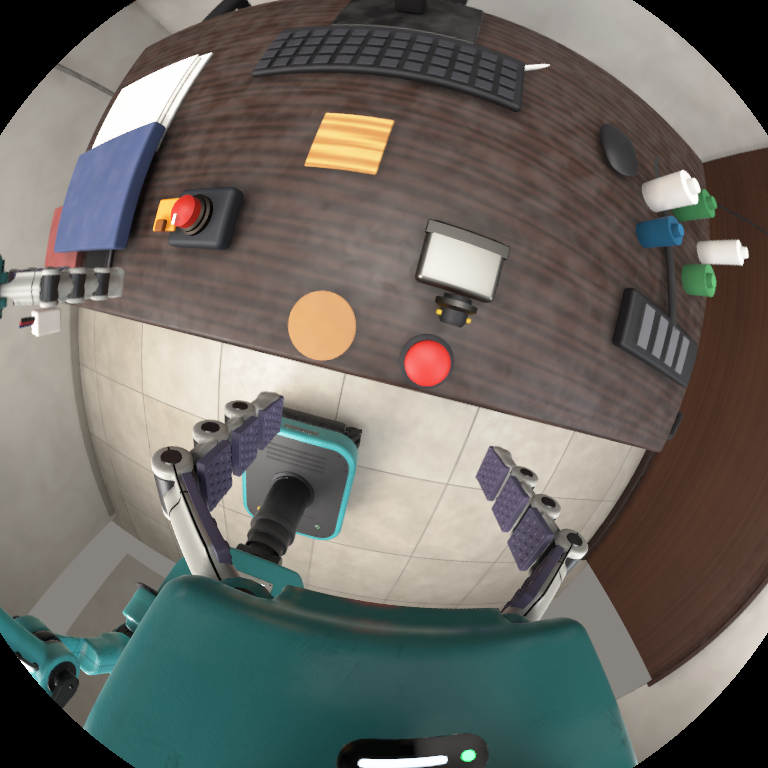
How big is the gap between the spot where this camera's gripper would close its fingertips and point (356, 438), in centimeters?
98.5

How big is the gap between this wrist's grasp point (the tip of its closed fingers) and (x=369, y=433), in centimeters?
108.4

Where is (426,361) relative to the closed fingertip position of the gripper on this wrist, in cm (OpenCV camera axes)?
(5.1, -5.8, 18.8)

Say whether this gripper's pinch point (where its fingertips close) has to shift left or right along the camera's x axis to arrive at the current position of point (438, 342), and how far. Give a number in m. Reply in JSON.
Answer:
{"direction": "right", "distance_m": 0.068}

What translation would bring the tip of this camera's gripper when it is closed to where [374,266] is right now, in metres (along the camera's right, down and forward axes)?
(-0.012, -0.176, 0.174)

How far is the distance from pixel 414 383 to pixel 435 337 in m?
0.065

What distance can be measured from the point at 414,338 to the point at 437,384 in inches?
2.67

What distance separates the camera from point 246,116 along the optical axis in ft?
0.803

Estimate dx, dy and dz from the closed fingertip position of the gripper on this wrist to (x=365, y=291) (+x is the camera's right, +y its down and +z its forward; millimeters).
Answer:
(-24, -146, 183)

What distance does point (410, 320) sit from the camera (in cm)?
33.9

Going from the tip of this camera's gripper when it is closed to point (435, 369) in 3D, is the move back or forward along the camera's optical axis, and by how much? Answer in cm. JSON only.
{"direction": "forward", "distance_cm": 19.0}

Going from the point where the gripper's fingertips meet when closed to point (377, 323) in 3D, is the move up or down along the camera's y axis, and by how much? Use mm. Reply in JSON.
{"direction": "up", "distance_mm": 107}

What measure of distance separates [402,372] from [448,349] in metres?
0.066

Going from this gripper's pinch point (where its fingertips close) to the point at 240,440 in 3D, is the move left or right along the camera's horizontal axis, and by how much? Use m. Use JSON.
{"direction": "left", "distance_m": 0.057}

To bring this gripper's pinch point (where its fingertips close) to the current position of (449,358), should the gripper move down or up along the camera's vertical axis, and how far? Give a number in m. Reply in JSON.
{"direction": "up", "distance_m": 0.062}

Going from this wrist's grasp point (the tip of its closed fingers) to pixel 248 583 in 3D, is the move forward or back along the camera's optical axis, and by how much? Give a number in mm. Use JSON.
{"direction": "back", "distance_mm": 105}

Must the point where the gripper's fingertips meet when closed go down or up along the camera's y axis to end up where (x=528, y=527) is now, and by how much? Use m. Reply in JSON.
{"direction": "down", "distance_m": 0.027}

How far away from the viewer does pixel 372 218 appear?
302mm

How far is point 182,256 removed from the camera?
313 mm

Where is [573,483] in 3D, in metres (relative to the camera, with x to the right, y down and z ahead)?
(1.124, 0.590, 1.293)
